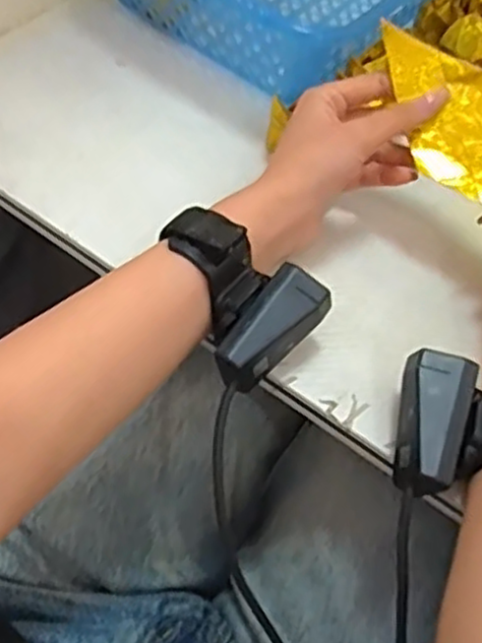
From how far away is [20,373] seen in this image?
31.6cm

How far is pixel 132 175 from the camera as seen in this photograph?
0.481 m

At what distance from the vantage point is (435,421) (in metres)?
0.368

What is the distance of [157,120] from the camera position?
0.518 metres

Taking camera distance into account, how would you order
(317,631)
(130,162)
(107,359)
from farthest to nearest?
(130,162) > (317,631) > (107,359)

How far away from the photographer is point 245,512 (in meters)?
0.527

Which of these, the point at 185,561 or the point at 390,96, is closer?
the point at 390,96

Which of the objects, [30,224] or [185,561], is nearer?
[30,224]

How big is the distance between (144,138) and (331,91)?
135 mm

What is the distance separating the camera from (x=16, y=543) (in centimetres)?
45.1

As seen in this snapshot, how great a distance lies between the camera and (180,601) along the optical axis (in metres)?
0.472

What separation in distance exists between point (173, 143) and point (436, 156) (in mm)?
177

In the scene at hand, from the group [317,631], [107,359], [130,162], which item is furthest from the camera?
[130,162]

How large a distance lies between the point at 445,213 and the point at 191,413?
0.709 feet

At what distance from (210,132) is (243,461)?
0.761ft

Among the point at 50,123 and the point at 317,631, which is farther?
the point at 50,123

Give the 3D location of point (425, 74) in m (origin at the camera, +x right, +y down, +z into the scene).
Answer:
(0.110, -0.149, 0.447)

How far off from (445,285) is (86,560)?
0.284 meters

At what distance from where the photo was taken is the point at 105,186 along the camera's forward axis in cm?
47.4

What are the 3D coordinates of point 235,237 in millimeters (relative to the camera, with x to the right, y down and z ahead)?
(-3, -43, 375)

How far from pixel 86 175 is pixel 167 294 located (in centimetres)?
15.4

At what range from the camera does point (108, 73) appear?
538mm

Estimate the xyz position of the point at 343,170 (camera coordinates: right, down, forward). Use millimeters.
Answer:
(59, -87, 426)
